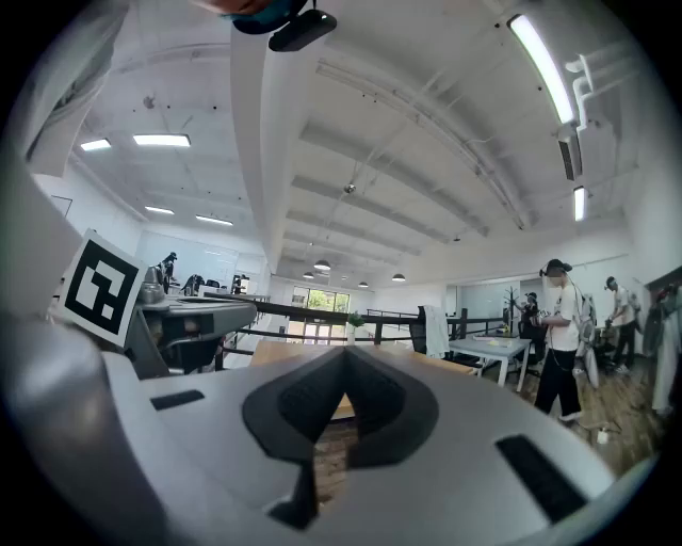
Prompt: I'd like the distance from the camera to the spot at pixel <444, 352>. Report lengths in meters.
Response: The spot at pixel <444, 352> sits about 1.350 meters away.

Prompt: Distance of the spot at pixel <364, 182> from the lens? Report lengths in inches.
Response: Maybe 129.8 inches.

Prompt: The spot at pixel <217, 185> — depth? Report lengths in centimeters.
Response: Approximately 354.4 centimeters.

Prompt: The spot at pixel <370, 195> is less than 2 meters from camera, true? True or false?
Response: False.

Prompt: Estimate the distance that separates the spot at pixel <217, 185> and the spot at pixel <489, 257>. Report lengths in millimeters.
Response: approx 8484 millimeters

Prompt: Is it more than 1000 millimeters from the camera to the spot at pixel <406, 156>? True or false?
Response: True.

